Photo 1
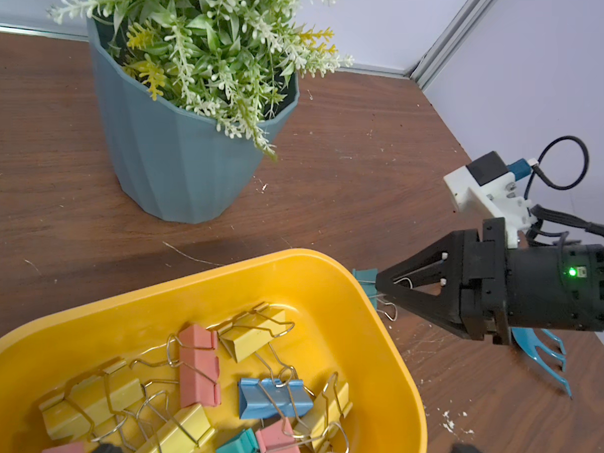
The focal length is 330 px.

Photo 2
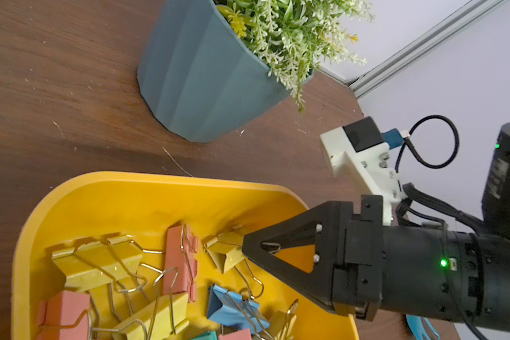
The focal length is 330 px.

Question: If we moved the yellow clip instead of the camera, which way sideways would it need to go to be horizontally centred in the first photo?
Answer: right

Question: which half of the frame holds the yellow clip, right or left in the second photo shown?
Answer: left

